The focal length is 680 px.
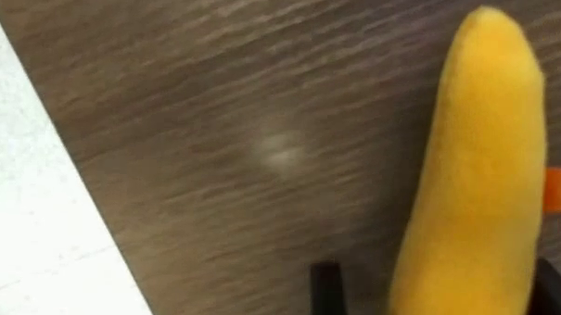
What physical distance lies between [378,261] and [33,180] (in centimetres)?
85.7

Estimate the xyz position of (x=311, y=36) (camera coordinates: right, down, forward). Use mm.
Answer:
(7, -28, 161)

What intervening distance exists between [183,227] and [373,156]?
5.3cm

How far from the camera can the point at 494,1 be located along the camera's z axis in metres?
0.153

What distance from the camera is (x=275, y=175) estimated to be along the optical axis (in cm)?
17.0

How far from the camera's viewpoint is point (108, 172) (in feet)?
0.580

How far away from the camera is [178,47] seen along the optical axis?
166mm

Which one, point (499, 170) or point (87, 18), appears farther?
point (87, 18)

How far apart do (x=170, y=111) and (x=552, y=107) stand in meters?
0.091

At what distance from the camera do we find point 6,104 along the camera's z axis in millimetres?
926

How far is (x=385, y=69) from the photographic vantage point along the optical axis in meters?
0.160

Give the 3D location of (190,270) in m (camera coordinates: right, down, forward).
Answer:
(-0.024, 0.030, 0.180)

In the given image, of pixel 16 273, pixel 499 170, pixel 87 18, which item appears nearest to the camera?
pixel 499 170

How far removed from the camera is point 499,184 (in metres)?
0.145

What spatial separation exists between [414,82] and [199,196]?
0.060 m

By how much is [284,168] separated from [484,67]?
5.3 cm

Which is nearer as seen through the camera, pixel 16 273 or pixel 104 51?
pixel 104 51

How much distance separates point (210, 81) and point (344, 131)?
3.4 centimetres

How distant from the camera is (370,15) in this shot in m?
0.157

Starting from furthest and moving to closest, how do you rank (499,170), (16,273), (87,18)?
(16,273) → (87,18) → (499,170)

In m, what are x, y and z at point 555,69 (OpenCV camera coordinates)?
(0.062, -0.020, 0.153)

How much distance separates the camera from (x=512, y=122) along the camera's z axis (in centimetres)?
14.5
